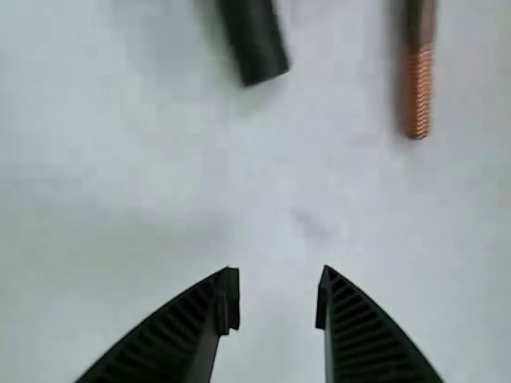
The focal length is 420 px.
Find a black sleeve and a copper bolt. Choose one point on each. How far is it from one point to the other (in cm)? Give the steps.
Black sleeve: pixel (252, 42), depth ≈ 13.8 cm
Copper bolt: pixel (416, 83), depth ≈ 14.7 cm
Offset in the image plane ≈ 5.8 cm
Depth offset = 14.7 − 13.8 = 0.9 cm
Distance = √(offset in the image plane² + depth offset²) = √(5.8² + 0.9²) = 5.9 cm
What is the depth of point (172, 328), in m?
0.104
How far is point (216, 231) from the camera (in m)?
0.173
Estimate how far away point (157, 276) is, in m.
0.181
